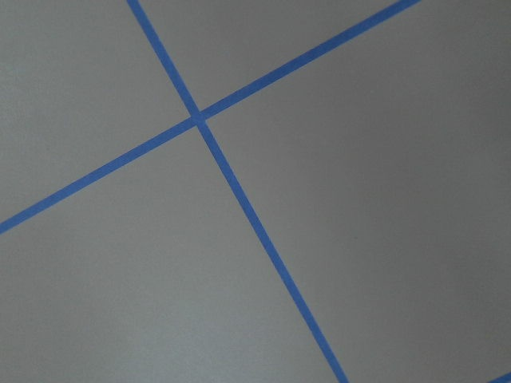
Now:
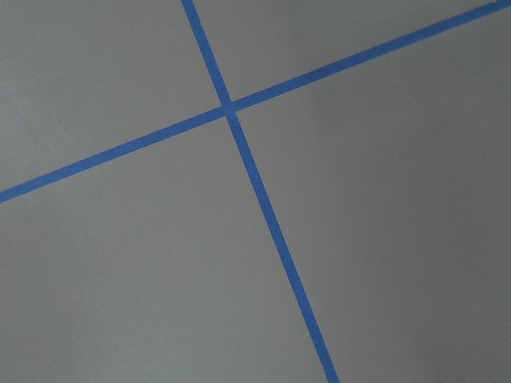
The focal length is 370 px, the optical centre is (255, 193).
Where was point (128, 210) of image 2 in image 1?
[123, 221]
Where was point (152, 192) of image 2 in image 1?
[141, 203]
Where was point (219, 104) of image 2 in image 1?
[188, 115]
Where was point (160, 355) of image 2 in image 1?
[172, 337]
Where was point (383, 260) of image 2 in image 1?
[355, 237]
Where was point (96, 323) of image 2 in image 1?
[113, 318]
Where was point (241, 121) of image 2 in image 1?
[211, 128]
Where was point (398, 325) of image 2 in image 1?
[373, 291]
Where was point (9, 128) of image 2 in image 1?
[4, 161]
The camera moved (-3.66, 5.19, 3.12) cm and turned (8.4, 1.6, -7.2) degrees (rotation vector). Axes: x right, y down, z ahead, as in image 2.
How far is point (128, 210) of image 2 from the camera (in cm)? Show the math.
Same point in image 1: (123, 221)
Lens distortion: small
Without the rotation = (123, 221) rotated by (-8.4, -1.6, 7.2) degrees = (103, 259)
Shift in y = 259 − 210 = 49 px
Pixels from centre = 259 − 193 = 66 px
Depth = (focal length × move down − pixels from centre × move ahead) ÷ shift = (370 × 5.19 − 66 × 3.12) ÷ 49 = (1920.3 − 205.92) ÷ 49 = 1714.38 ÷ 49 = 35.0 cm
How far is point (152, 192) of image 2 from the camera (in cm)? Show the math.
Same point in image 1: (141, 203)
Lens distortion: small
Without the rotation = (141, 203) rotated by (-8.4, -1.6, 7.2) degrees = (124, 243)
Shift in y = 243 − 192 = 51 px
Pixels from centre = 243 − 193 = 50 px
Depth = (focal length × move down − pixels from centre × move ahead) ÷ shift = (370 × 5.19 − 50 × 3.12) ÷ 51 = (1920.3 − 156) ÷ 51 = 1764.3 ÷ 51 = 34.6 cm
